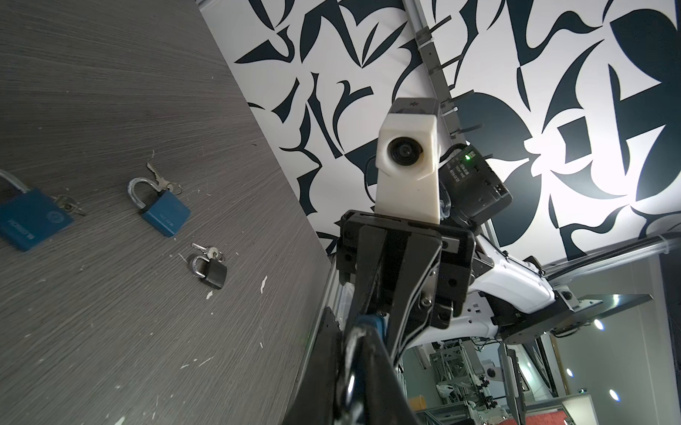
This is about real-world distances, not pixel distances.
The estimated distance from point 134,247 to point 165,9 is forty-four centimetres.
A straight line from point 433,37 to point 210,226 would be sixty centimetres long.
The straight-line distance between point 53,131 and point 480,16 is seventy-five centimetres.
